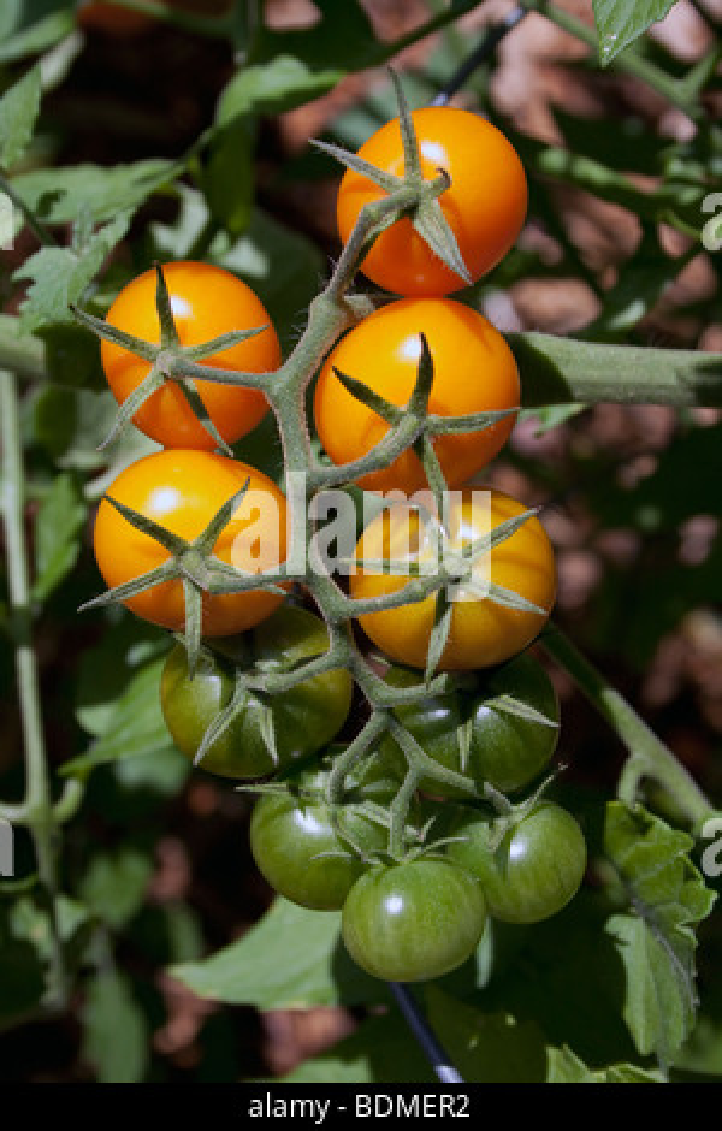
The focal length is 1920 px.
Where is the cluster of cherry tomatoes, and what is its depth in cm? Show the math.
Position in the image: (277, 636)
Edge pixels: (371, 138), (407, 975)
Span in pixels = √((407 − 371)² + (975 − 138)²) = 838 px
True span ≈ 12.0 cm
Distance from the camera = focal length × true span ÷ span in pixels = 1920 × 12.0 ÷ 838 = 27.5 cm
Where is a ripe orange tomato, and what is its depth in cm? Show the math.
Position in the image: (395, 376)
Edge pixels: (316, 427), (511, 352)
Span in pixels = √((511 − 316)² + (427 − 352)²) = 209 px
True span ≈ 2.9 cm
Distance from the camera = focal length × true span ÷ span in pixels = 1920 × 2.9 ÷ 209 = 26.6 cm
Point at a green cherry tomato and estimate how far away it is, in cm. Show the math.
Position in the image: (256, 713)
Edge pixels: (169, 730), (347, 672)
Span in pixels = √((347 − 169)² + (730 − 672)²) = 187 px
True span ≈ 2.7 cm
Distance from the camera = focal length × true span ÷ span in pixels = 1920 × 2.7 ÷ 187 = 27.7 cm
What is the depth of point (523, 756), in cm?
28.0
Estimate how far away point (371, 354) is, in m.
0.27
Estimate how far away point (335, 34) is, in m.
0.36
